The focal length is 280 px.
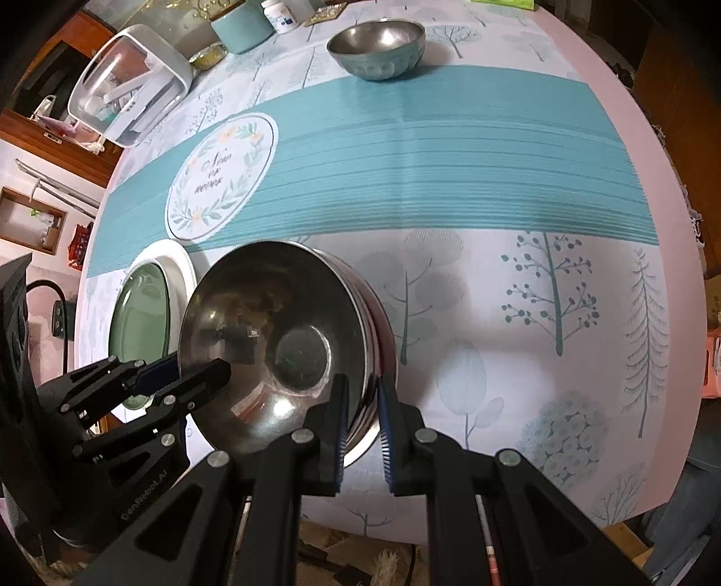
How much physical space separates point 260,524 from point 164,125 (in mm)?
724

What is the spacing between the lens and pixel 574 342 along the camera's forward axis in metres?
0.154

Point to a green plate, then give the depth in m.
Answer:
(140,311), 0.270 m

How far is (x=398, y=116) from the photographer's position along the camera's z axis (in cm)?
22.0

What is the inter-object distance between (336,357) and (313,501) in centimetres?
14.1

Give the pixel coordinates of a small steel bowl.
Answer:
(376, 49)

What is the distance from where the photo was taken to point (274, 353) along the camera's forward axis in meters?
0.175

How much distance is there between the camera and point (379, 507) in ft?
0.579

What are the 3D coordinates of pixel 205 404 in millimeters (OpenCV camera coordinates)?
(-87, 52, 130)

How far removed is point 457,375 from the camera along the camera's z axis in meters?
0.178

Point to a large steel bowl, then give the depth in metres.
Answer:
(270, 315), 0.170 metres

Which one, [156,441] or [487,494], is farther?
[156,441]

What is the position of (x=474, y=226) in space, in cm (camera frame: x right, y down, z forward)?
(8.4, -6.3, 18.7)

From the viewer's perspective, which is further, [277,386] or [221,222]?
[221,222]

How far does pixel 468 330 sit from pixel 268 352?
0.445 feet

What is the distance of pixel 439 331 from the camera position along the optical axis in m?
0.186

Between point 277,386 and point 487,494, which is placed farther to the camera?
point 277,386

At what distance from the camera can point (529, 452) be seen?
0.152 meters

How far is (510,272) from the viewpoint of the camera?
17.6cm

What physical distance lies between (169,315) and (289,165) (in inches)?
7.60
